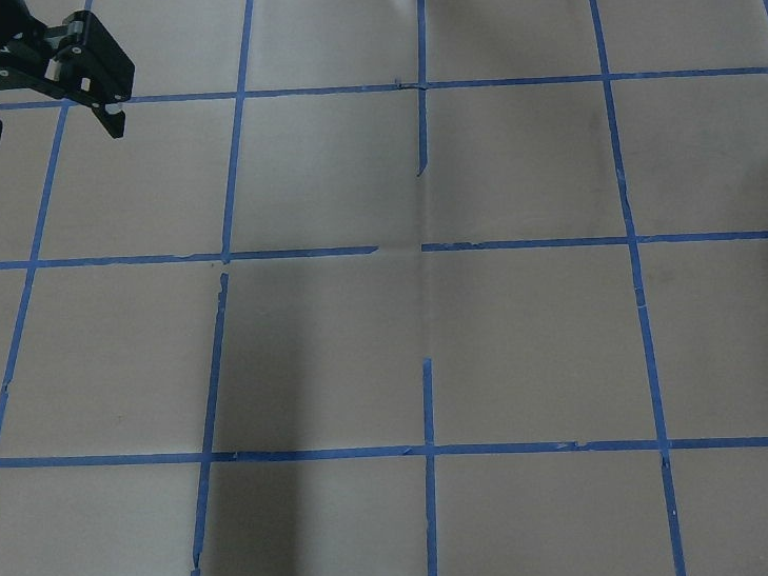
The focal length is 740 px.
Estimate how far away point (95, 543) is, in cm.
76.5
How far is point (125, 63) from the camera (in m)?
0.488
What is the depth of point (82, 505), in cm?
77.8
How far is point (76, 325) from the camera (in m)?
0.868
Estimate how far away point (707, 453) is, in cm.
76.9
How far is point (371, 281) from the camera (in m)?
0.868
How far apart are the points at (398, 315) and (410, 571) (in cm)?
27.4
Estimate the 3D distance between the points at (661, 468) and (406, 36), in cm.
64.4
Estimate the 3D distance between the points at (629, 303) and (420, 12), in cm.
50.2
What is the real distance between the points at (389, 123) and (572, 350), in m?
0.373
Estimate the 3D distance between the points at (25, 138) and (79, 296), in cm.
26.1
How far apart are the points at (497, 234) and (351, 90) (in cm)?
28.8
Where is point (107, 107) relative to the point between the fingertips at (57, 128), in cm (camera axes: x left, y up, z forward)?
-5.0, 0.9, -3.2
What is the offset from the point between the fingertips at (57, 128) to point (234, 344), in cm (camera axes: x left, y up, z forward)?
-5.7, -19.4, 30.8
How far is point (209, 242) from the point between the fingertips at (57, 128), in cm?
37.2
